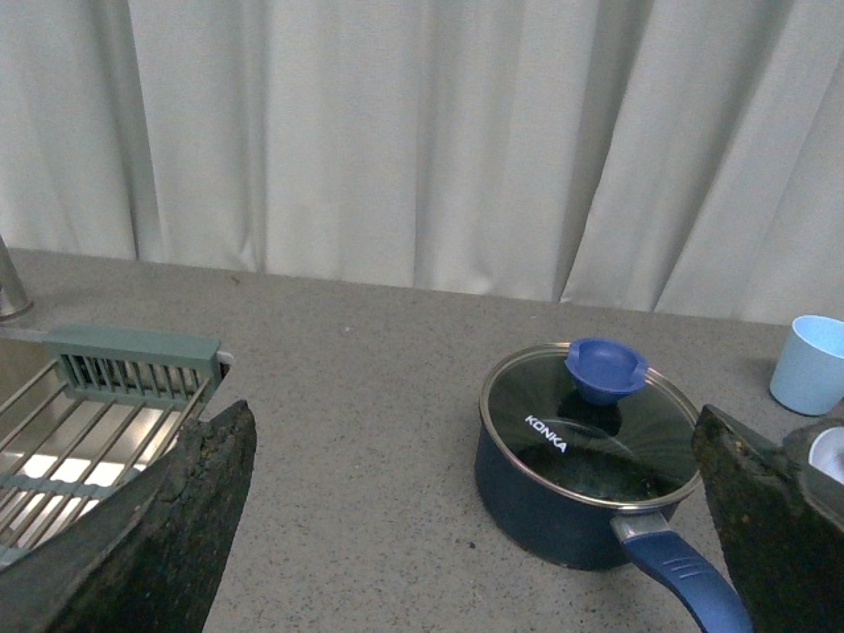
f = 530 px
If the end effector wanted to touch the lid at 575,454, how should it shift along each of its own axes in meters? No need to be exact.
right 0.10, then down 0.19, then forward 0.19
If the end effector wanted to touch the pot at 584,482, how should it shift along each of its own axes in meters? No need to be exact.
right 0.10, then down 0.19, then forward 0.17
